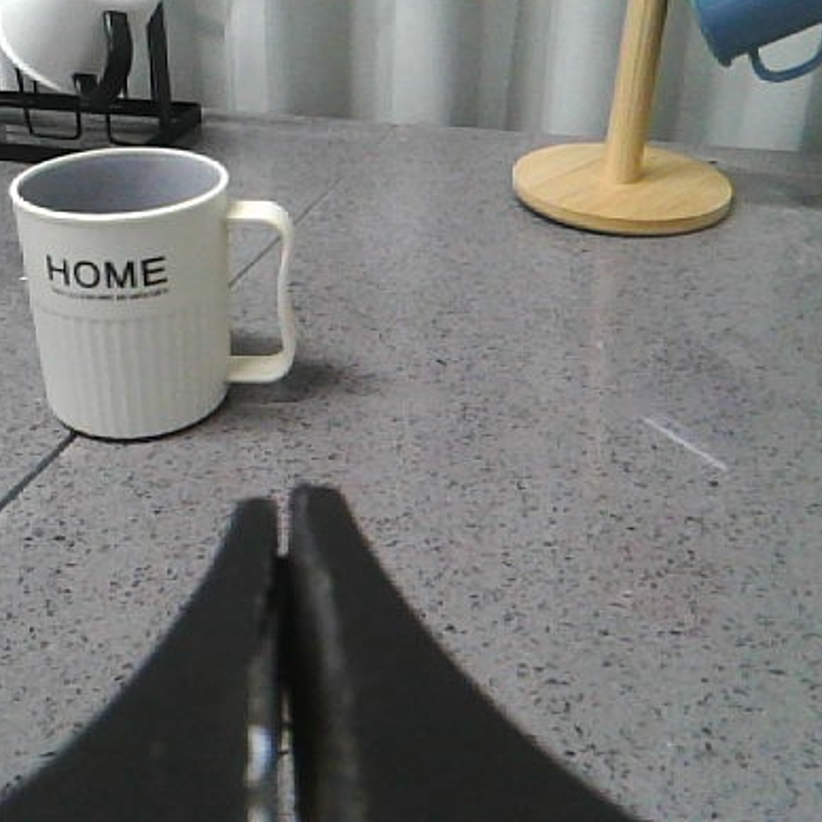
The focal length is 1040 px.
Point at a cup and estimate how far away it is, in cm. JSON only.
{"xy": [121, 227], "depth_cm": 36.5}
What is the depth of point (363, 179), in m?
0.683
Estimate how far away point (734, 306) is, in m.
0.503
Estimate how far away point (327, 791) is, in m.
0.068
